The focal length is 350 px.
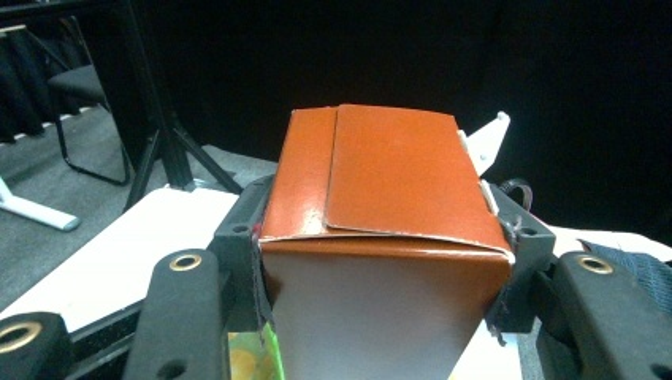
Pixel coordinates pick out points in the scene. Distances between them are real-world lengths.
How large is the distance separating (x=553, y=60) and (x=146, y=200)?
1.071 m

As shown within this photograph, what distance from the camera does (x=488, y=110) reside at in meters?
1.089

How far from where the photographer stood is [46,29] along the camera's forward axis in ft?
4.670

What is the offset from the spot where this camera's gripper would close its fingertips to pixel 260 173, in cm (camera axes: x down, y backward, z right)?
(-8.6, -147.5, -35.6)

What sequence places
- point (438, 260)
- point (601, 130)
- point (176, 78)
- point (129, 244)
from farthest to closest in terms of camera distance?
1. point (176, 78)
2. point (601, 130)
3. point (129, 244)
4. point (438, 260)

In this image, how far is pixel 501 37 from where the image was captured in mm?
970

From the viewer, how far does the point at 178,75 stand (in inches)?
56.61

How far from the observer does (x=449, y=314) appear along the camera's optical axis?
3.17 inches

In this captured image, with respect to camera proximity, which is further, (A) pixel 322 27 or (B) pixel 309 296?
(A) pixel 322 27

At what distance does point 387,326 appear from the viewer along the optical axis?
0.276 ft

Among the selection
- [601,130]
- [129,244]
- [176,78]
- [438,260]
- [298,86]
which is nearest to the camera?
[438,260]

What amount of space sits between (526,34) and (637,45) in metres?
0.259

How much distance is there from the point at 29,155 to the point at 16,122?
250 millimetres

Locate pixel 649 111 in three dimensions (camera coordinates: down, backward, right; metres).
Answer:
(-0.217, -0.940, 0.861)

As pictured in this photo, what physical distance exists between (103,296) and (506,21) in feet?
3.605

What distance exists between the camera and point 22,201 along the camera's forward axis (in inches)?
55.39

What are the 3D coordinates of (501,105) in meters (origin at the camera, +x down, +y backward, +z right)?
(-0.266, -1.068, 0.516)

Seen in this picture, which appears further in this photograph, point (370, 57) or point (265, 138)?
point (265, 138)

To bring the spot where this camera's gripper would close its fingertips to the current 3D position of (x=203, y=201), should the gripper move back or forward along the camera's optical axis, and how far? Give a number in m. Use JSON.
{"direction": "forward", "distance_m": 0.450}

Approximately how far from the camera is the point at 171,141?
4.731 ft

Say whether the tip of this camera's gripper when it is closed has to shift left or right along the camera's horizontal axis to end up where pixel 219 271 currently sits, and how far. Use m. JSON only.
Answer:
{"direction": "left", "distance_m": 0.035}

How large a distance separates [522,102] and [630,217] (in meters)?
0.539

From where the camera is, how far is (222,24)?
1257 millimetres

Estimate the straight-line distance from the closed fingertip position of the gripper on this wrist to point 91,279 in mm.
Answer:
488

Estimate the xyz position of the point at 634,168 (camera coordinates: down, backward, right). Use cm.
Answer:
(-6.6, -103.1, 90.3)

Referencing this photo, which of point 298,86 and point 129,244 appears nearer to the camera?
point 129,244

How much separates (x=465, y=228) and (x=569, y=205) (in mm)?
1336
